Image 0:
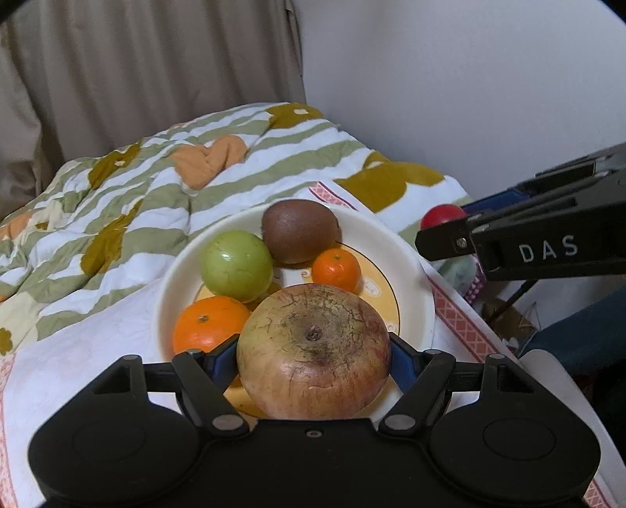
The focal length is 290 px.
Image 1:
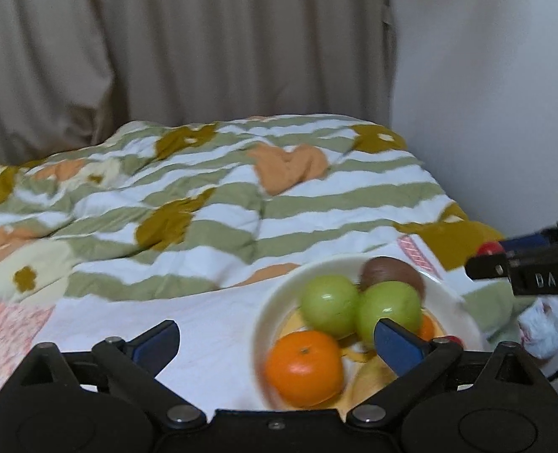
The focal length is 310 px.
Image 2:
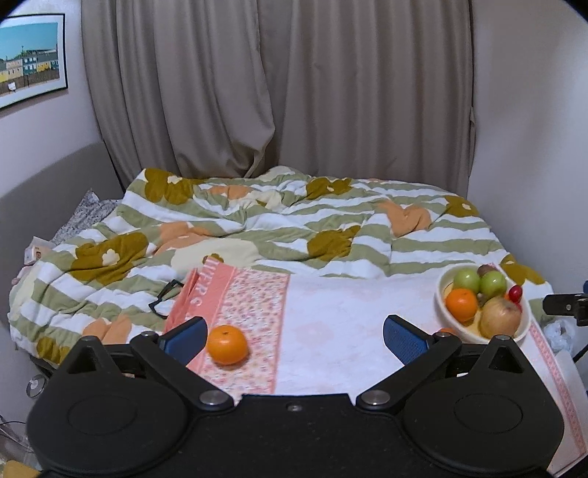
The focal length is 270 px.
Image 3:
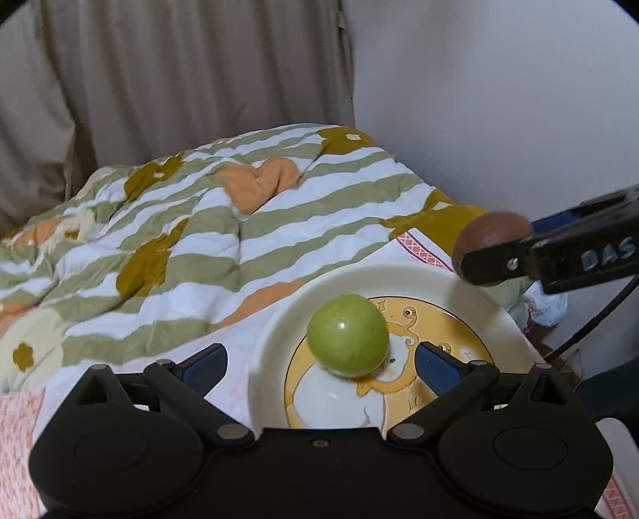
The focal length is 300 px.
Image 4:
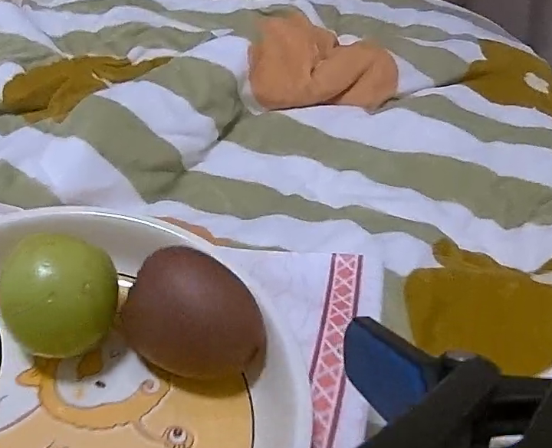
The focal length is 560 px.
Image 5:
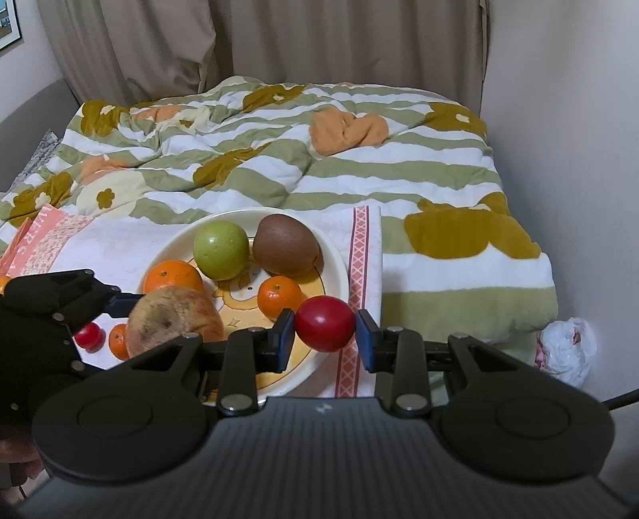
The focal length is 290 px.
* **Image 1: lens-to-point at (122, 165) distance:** 0.90 metres
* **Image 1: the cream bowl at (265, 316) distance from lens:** 0.25 metres
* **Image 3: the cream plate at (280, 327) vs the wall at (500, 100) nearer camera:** The cream plate
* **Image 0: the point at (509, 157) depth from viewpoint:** 0.52 metres
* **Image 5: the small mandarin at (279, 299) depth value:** 0.23 metres
